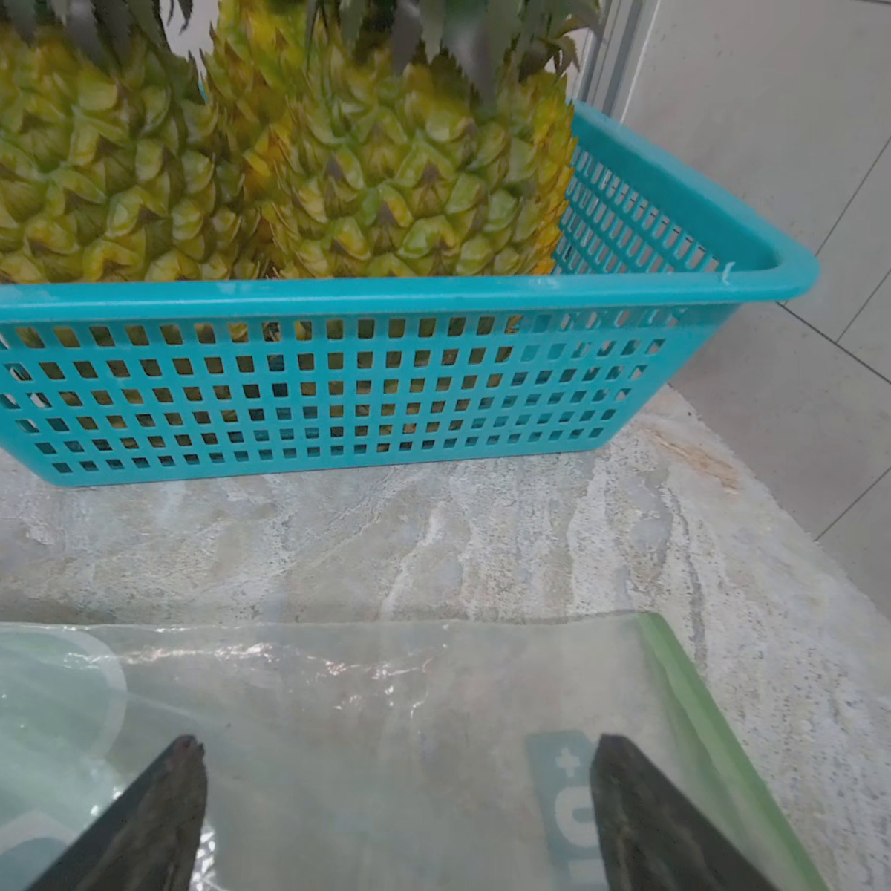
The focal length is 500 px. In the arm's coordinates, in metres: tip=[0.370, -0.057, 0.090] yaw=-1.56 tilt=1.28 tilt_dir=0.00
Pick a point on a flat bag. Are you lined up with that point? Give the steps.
Flat bag: pixel (362, 677)
Where the gripper would land if lowered vertically: (390, 856)
Gap right in the image ≈ -0.010 m
Gap up in the image ≈ 0.050 m
Image right, in the arm's axes = (cos(yaw), sin(yaw)) = (cos(-1.56), sin(-1.56)) = (0.011, -1.000)
Image up, in the arm's axes = (-sin(yaw), cos(yaw)) = (1.000, 0.011)
Move = gap right × image right + gap up × image up = -0.010 × (0.011, -1.000) + 0.050 × (1.000, 0.011) = (0.050, 0.011) m
Target = tip + move = (0.370, -0.057) + (0.050, 0.011) = (0.420, -0.046) m
Distance to move = √(0.050² + 0.011²) = 0.051 m
Lined up (within 0.02 m)? 0.051 ≥ 0.02, so no
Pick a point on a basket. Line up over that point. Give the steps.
Basket: pixel (284, 387)
Where the gripper would land if lowered vertically: (390, 856)
Gap right in the image ≈ -0.046 m
Gap up in the image ≈ 0.131 m
Image right, in the arm's axes = (cos(yaw), sin(yaw)) = (cos(-1.56), sin(-1.56)) = (0.011, -1.000)
Image up, in the arm's axes = (-sin(yaw), cos(yaw)) = (1.000, 0.011)
Move = gap right × image right + gap up × image up = -0.046 × (0.011, -1.000) + 0.131 × (1.000, 0.011) = (0.130, 0.047) m
Target = tip + move = (0.370, -0.057) + (0.130, 0.047) = (0.500, -0.010) m
Distance to move = √(0.130² + 0.047²) = 0.138 m
Lined up before moving (within 0.02 m)? 0.138 ≥ 0.02, so no
